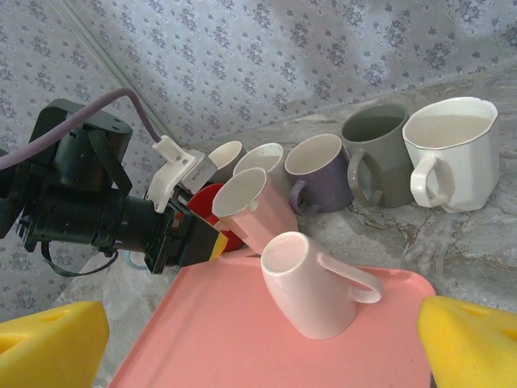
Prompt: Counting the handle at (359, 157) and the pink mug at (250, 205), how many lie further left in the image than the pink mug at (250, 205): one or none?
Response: none

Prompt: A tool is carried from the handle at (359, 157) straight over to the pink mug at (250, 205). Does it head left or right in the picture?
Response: left

